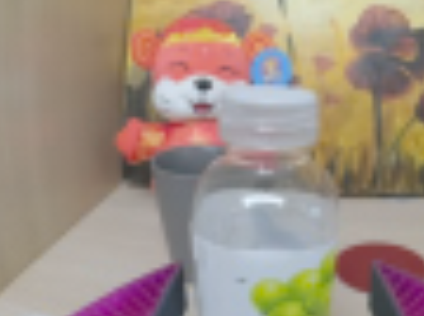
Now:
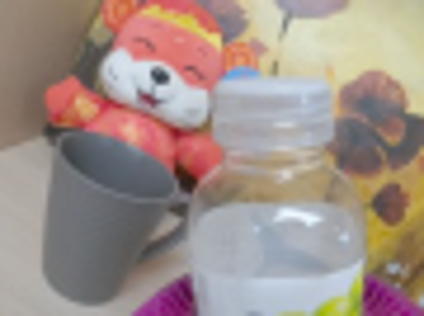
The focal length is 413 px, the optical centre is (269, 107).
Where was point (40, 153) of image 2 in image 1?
[127, 196]
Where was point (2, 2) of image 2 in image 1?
[51, 84]
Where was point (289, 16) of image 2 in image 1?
out of view
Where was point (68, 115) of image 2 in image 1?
[141, 149]
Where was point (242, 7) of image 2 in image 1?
[241, 3]
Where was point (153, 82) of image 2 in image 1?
[200, 92]
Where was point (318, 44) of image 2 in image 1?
[315, 7]
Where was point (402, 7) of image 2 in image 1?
out of view
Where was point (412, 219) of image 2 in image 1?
out of view
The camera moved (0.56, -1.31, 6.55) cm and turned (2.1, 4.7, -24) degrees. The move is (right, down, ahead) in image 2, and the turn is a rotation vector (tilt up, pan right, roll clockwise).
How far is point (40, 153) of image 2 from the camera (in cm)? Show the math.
Same point in image 1: (127, 196)
Lens distortion: too large to triangulate
Depth ≈ 42.4 cm
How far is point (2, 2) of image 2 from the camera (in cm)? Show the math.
Same point in image 1: (51, 84)
Lens distortion: too large to triangulate
Depth ≈ 28.2 cm
